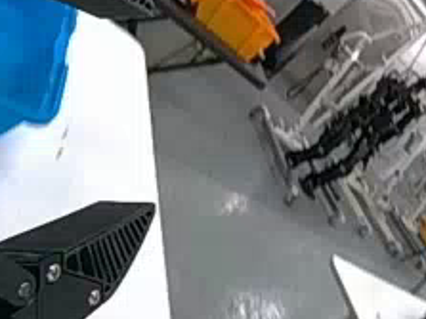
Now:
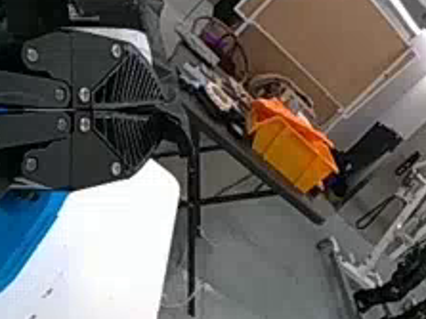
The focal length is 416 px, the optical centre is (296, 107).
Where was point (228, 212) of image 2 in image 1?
[167, 83]
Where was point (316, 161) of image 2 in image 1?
[258, 30]
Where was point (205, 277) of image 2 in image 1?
hidden
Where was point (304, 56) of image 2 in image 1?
out of view
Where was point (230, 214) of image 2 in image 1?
[168, 85]
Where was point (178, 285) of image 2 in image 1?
hidden
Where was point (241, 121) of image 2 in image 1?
out of view
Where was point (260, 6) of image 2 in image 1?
out of view
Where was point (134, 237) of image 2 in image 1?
[118, 91]
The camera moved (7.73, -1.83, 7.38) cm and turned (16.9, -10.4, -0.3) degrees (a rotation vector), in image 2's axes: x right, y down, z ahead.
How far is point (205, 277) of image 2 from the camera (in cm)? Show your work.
Match in image 1: hidden, so can't triangulate
Depth: about 205.3 cm
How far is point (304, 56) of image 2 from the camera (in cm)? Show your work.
Match in image 1: out of view, so can't triangulate
Depth: about 365.0 cm
